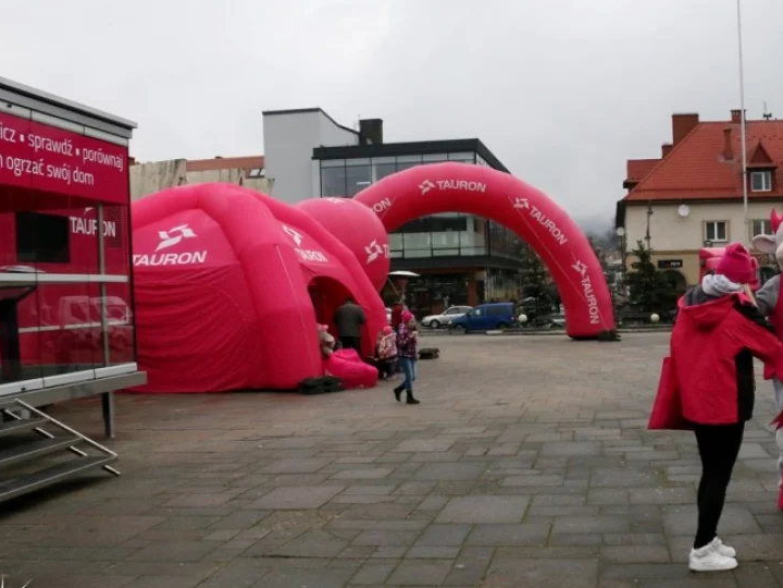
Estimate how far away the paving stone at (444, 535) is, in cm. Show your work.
Edge pixels: (418, 541), (470, 527)
Physical size ≈ 35.0 cm
Size in the image = sqrt((470 - 418)^2 + (541 - 527)^2) = 54 px
Focal length ≈ 920 px
Depth = focal length * physical size / size in the image = 920 * 35.0 / 54 = 596.3 cm
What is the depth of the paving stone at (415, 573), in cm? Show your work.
Edge pixels: (392, 573), (449, 573)
Physical size ≈ 31.4 cm
Size in the image = 449 - 392 = 57 px
Depth = focal length * physical size / size in the image = 920 * 31.4 / 57 = 506.8 cm
